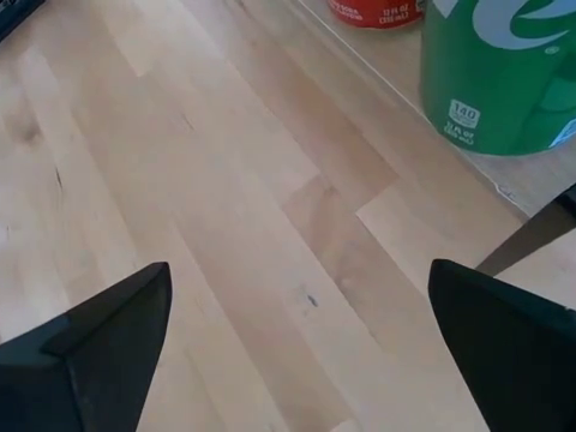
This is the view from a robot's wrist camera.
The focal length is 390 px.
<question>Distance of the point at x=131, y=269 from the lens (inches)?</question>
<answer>14.9 in.</answer>
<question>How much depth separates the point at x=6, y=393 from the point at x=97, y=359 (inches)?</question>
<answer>0.8 in.</answer>
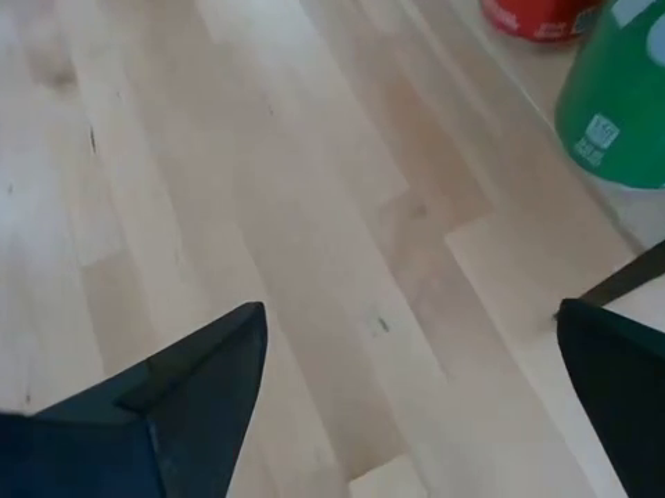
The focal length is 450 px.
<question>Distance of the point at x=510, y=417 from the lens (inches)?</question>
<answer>11.6 in.</answer>
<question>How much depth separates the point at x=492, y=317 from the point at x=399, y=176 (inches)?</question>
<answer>2.0 in.</answer>
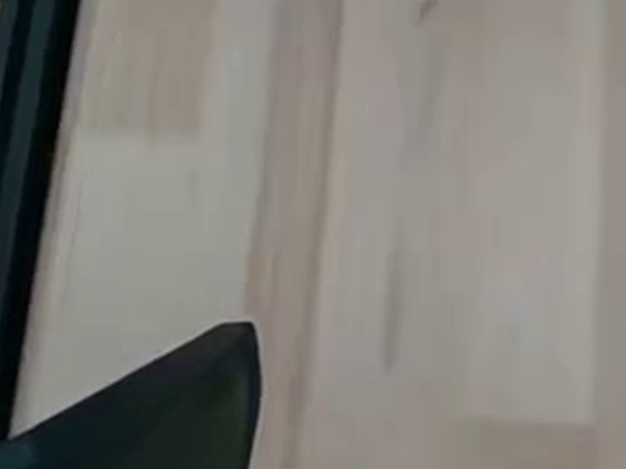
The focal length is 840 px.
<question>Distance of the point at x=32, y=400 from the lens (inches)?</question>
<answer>11.6 in.</answer>
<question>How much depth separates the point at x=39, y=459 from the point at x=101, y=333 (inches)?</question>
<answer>8.8 in.</answer>
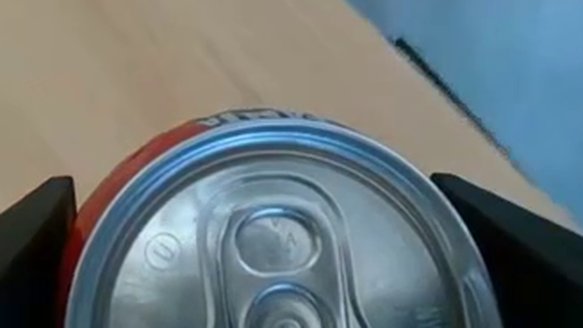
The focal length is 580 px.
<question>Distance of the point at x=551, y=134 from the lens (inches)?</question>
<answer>43.2 in.</answer>
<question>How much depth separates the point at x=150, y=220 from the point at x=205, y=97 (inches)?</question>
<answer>4.9 in.</answer>
